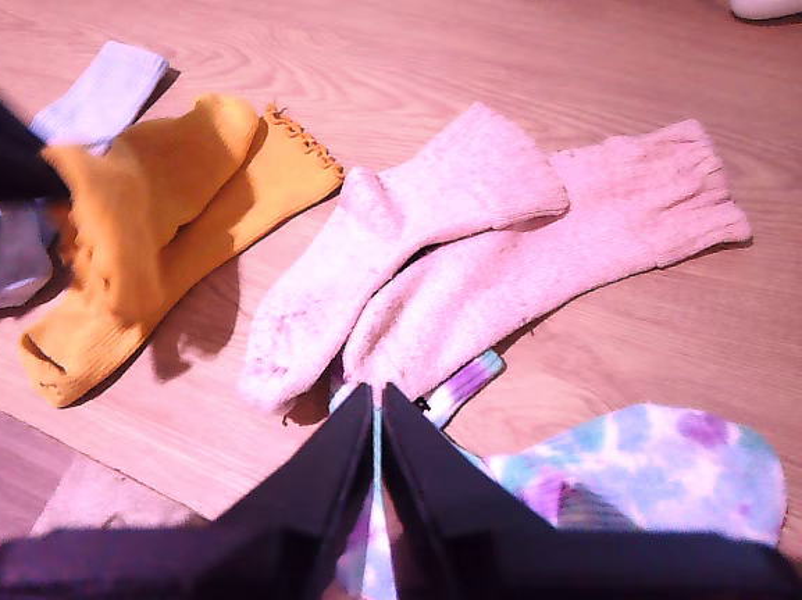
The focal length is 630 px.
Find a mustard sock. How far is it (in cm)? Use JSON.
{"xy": [71, 350], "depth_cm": 33.7}
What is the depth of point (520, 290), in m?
0.33
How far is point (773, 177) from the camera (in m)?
0.35
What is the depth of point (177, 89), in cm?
46.9
